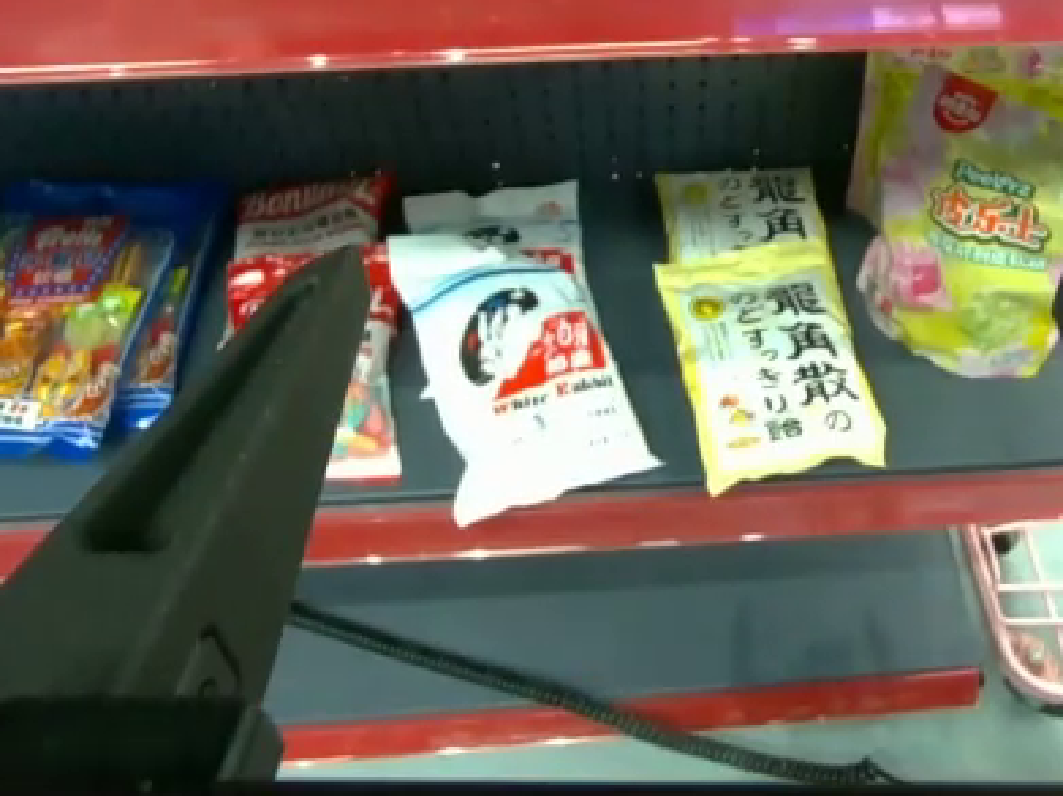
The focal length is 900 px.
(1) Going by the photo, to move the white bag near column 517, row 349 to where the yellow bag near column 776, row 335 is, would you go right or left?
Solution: Right.
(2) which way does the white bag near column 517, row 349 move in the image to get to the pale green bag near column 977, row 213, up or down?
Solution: Up.
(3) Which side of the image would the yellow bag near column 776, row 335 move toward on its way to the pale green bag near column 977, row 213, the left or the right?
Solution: Right.
